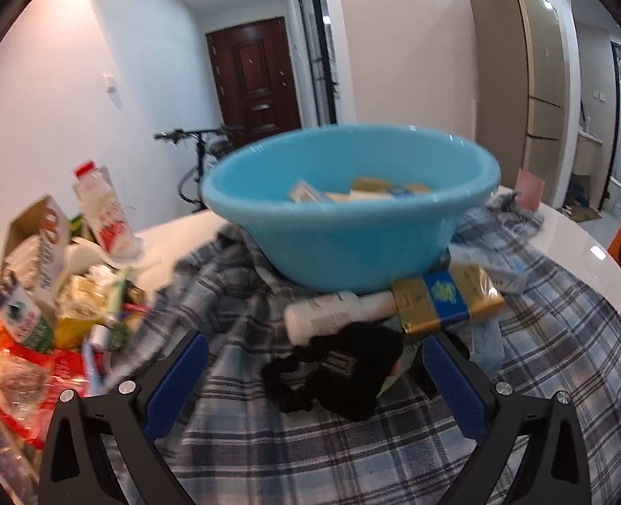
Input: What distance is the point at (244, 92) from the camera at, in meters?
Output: 3.151 m
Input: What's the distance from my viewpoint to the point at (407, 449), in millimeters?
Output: 123 mm
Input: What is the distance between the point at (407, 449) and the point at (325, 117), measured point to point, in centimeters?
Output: 279.2 cm
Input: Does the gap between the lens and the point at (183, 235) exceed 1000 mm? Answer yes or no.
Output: no
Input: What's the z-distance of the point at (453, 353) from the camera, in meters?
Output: 0.084 m
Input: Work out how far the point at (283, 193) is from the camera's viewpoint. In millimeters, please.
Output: 347 mm
